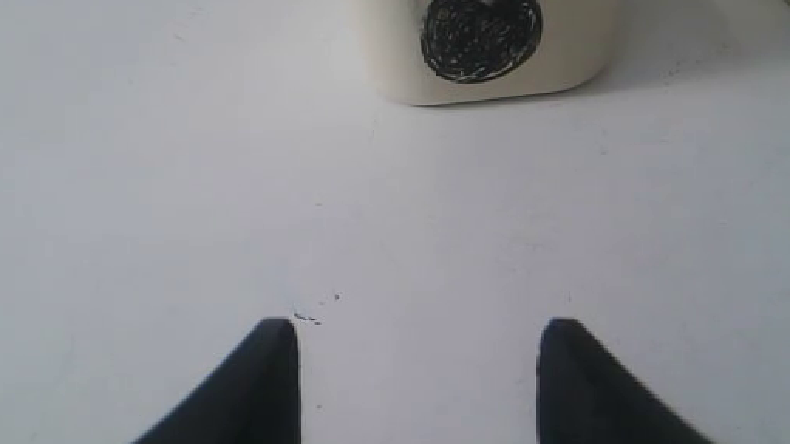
How far would my fingertips travel in a straight line to get to the circle bin at pixel column 501, row 22 (cm)?
Answer: The gap is 31.1 centimeters.
